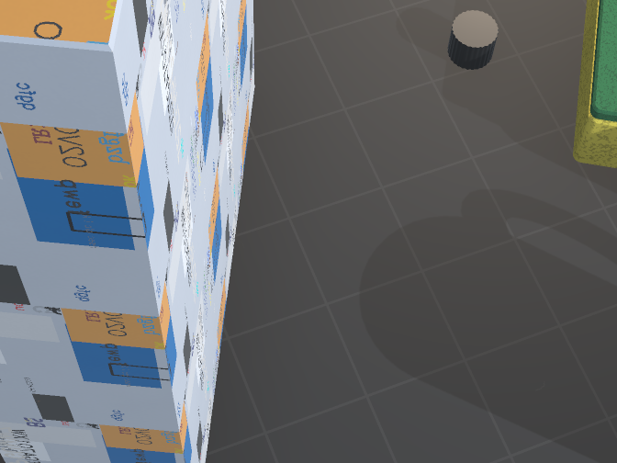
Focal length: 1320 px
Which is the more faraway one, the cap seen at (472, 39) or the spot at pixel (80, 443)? the cap seen at (472, 39)
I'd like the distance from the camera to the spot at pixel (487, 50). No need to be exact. 56 centimeters
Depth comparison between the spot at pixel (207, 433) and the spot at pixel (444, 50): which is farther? the spot at pixel (444, 50)
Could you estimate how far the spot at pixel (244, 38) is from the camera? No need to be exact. 48 centimeters
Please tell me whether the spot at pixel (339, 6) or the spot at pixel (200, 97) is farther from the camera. the spot at pixel (339, 6)
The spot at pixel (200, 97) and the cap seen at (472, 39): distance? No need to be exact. 23 centimeters
